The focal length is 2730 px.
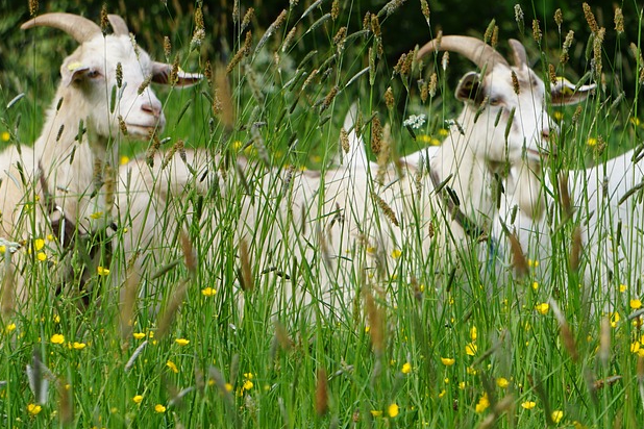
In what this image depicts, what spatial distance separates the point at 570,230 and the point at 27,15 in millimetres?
13087

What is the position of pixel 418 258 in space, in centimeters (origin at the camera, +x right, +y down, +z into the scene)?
(22, 10, 633)

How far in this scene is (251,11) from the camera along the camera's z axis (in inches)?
245

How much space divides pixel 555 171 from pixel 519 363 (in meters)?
0.41

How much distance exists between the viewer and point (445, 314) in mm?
6108

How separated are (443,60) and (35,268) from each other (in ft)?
4.75

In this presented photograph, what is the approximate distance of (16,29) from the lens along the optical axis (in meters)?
20.1

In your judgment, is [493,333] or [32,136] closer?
[493,333]

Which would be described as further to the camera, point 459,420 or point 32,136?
point 32,136

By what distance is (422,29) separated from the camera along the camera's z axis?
865 inches

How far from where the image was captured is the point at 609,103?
24.9 ft

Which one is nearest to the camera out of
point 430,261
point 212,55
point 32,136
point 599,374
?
point 599,374

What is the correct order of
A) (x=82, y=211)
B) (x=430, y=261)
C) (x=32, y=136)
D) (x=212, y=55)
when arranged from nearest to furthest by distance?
(x=430, y=261), (x=82, y=211), (x=32, y=136), (x=212, y=55)

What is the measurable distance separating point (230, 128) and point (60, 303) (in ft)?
1.81

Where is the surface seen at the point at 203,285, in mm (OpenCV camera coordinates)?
(-272, 164, 6297)

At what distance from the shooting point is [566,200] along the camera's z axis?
5.17 meters

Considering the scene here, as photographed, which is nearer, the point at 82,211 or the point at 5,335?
the point at 5,335

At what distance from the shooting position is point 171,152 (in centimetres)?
571

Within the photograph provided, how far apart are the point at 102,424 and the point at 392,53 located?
58.5ft

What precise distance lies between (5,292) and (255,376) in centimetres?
99

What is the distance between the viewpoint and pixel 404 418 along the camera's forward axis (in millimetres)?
5238

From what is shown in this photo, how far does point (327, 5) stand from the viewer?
20798 mm

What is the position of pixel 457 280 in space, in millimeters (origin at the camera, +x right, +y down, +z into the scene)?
(320, 156, 6434)
